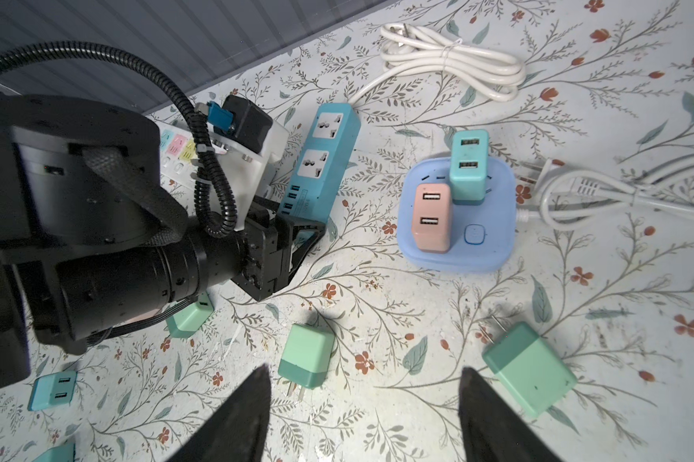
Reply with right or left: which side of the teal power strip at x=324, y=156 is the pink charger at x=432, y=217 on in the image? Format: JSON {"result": "right"}
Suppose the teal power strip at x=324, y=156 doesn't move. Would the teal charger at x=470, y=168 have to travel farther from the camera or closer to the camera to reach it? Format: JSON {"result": "farther"}
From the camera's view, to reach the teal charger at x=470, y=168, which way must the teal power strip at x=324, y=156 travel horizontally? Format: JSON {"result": "right"}
